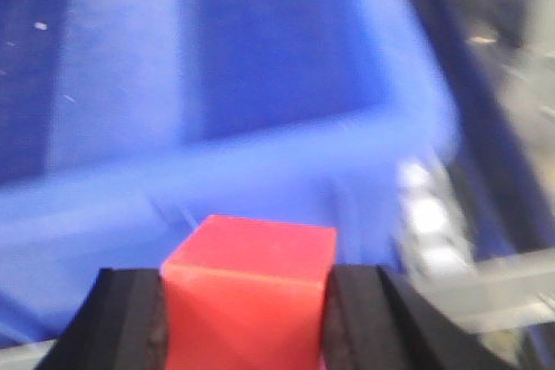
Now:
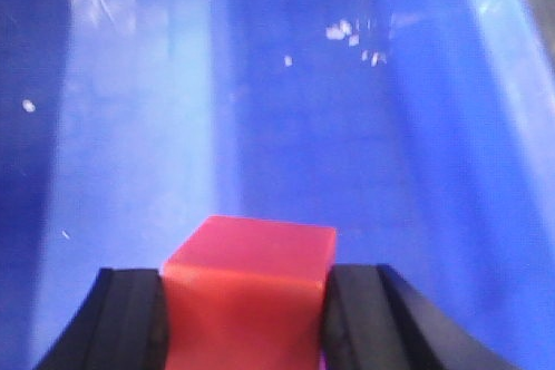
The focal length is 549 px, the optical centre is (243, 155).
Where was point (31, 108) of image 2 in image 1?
[44, 28]
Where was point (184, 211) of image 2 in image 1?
[158, 73]
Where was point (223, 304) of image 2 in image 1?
moved
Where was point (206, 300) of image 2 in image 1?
moved
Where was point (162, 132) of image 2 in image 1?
[141, 29]
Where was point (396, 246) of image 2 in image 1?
[311, 72]
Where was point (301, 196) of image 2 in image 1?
[243, 53]
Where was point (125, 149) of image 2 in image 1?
[114, 44]
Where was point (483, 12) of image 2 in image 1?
out of view
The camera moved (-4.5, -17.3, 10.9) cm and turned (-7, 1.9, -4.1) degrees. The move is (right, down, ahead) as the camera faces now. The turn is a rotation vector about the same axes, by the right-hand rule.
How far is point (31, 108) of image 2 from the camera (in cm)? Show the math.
In image 1: (44, 28)
Lens distortion: small
Corrected for the turn = (44, 28) rotated by (7, -1.9, 4.1) degrees = (28, -63)
Disparity in y = -63 - 108 = -171 px
Pixels from centre = -63 - 155 = -218 px
Depth = (focal length * move down - pixels from centre * move ahead) / disparity = (549 * (-17.3) - (-218) * 10.9) / (-171) = (-9497.7 - (-2376.2)) / (-171) = -7121.5 / (-171) = 41.6 cm
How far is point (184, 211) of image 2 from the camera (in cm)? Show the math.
In image 1: (158, 73)
Lens distortion: small
Corrected for the turn = (158, 73) rotated by (7, -1.9, 4.1) degrees = (145, -5)
Disparity in y = -5 - 211 = -216 px
Pixels from centre = -5 - 155 = -160 px
Depth = (focal length * move down - pixels from centre * move ahead) / disparity = (549 * (-17.3) - (-160) * 10.9) / (-216) = (-9497.7 - (-1744)) / (-216) = -7753.7 / (-216) = 35.9 cm
